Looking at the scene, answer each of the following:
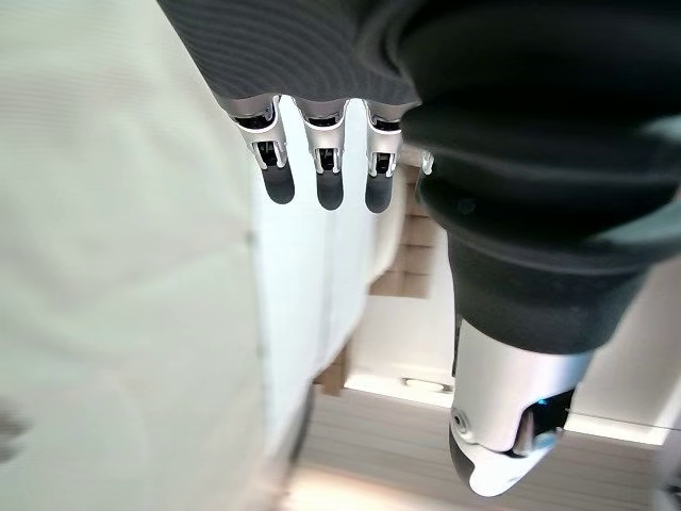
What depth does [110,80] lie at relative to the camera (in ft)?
0.92

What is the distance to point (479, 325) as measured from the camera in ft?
0.23

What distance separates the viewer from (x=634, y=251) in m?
0.05

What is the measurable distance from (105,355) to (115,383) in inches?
1.31

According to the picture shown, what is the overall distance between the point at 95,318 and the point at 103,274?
1.61 inches

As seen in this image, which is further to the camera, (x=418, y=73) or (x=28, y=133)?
(x=28, y=133)

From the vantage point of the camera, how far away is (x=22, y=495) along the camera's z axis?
0.26 metres

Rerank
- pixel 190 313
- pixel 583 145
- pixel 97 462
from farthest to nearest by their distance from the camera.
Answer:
pixel 190 313, pixel 97 462, pixel 583 145

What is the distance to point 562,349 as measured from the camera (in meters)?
0.06

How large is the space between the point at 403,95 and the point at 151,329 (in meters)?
0.38

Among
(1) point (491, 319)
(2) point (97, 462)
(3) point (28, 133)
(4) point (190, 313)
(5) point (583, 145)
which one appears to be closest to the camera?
(5) point (583, 145)

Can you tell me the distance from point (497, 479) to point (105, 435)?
37.7 centimetres

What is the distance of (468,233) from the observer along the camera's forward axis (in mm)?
62

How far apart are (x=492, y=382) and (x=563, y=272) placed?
0.095 ft

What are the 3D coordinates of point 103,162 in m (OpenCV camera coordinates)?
(-0.216, -0.097, 0.287)

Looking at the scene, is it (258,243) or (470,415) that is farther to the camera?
(258,243)

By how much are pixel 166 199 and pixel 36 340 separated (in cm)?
17.2

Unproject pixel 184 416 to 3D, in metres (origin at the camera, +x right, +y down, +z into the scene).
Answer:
(-0.214, 0.181, 0.424)

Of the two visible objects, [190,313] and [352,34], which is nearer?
[352,34]

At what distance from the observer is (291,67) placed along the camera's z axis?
0.249ft

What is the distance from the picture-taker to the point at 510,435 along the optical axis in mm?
75

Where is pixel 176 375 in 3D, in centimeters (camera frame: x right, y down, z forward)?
(-21.1, 12.1, 39.8)

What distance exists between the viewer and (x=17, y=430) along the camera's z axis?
0.25 meters
